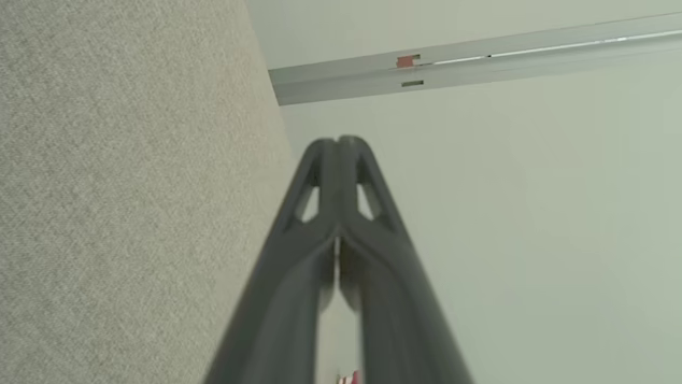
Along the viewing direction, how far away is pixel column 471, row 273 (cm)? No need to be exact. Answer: 105 cm
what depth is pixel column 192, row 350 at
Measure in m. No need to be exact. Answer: 0.30 m
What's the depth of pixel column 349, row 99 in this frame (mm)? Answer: 836 mm
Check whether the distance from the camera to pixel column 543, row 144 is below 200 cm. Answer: yes
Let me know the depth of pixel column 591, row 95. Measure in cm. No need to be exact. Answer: 78 cm
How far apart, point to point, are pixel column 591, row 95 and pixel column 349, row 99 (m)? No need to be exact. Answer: 0.36 m
